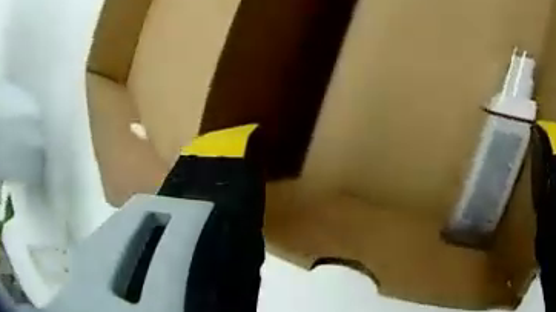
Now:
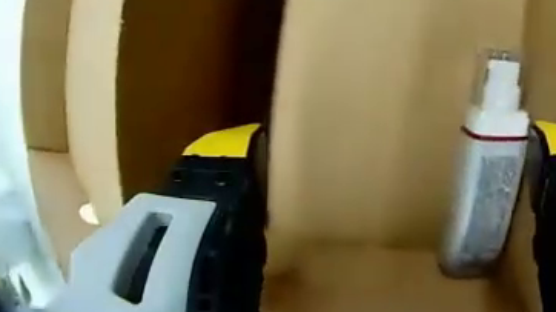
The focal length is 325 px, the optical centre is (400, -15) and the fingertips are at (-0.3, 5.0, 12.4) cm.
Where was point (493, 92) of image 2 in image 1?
[512, 81]
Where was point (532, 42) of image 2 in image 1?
[548, 49]
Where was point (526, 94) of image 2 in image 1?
[537, 87]
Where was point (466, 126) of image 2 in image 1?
[485, 105]
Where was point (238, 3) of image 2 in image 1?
out of view
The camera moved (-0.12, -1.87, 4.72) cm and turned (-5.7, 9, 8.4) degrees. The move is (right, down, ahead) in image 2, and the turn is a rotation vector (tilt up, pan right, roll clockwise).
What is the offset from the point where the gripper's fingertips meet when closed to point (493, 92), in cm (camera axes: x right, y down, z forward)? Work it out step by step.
In image 1: (512, 81)
Lens distortion: small
With the camera's turn undone = (512, 81) rotated by (5.7, -9, -8.4) degrees = (465, 31)
Disparity in y = 31 - 92 = -61 px
Pixels from centre = 31 - (-15) = 46 px
Depth = (focal length * move down - pixels from centre * move ahead) / disparity = (325 * (-1.87) - 46 * 4.72) / (-61) = (-607.75 - 217.12) / (-61) = -824.87 / (-61) = 13.5 cm
Right of the camera: about 4.1 cm
Down from the camera: about 4.8 cm
From the fingertips = (right, down, depth) - fingertips = (4.1, 4.8, 13.5) - (-0.3, 5.0, 12.4) = (4.4, -0.2, 1.1) cm
Would the fingertips close on that exact spot? maybe
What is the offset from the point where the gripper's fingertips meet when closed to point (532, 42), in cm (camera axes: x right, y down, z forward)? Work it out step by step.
In image 1: (548, 49)
Lens distortion: significant, but it mostly cancels in the depth
With the camera's turn undone = (548, 49) rotated by (5.7, -9, -8.4) degrees = (494, -4)
Disparity in y = -4 - 42 = -46 px
Pixels from centre = -4 - (-15) = 11 px
Depth = (focal length * move down - pixels from centre * move ahead) / disparity = (325 * (-1.87) - 11 * 4.72) / (-46) = (-607.75 - 51.92) / (-46) = -659.67 / (-46) = 14.3 cm
Right of the camera: about 6.2 cm
Down from the camera: about 2.7 cm
From the fingertips = (right, down, depth) - fingertips = (6.2, 2.7, 14.3) - (-0.3, 5.0, 12.4) = (6.5, -2.3, 1.9) cm
Would the fingertips close on that exact spot? no
